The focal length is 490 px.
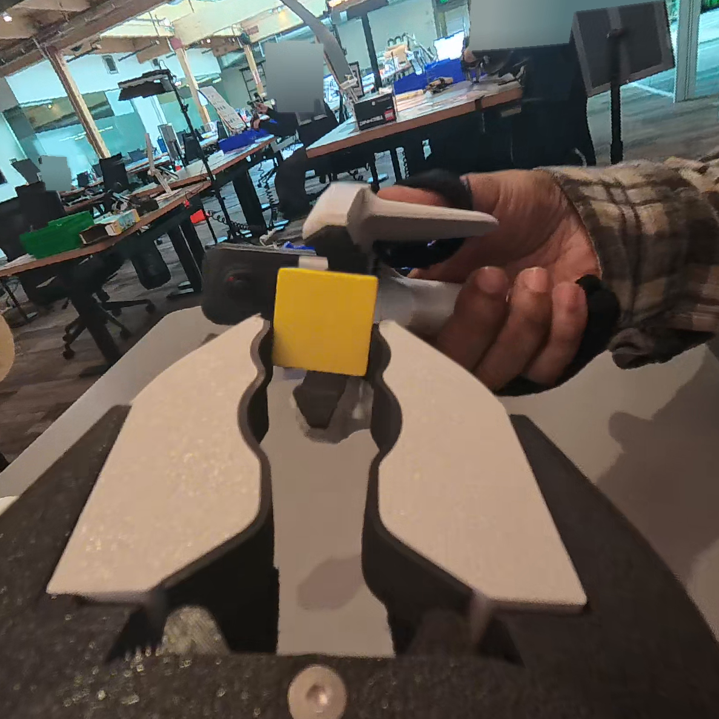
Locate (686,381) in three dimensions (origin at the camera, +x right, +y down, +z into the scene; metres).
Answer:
(0.259, 0.018, 0.412)

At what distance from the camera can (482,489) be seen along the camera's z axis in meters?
0.080

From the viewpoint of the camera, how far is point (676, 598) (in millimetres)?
67

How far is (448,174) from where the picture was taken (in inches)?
8.35

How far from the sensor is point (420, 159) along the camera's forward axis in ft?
6.102

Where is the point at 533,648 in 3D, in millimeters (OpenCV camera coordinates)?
(20, 34, 60)

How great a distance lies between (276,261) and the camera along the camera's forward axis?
26.4cm

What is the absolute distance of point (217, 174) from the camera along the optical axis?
3321mm

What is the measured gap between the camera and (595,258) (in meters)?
0.238

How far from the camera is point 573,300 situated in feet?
0.703

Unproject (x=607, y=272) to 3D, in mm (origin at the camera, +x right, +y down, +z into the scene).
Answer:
(116, -41, 240)

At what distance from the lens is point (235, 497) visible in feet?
0.243
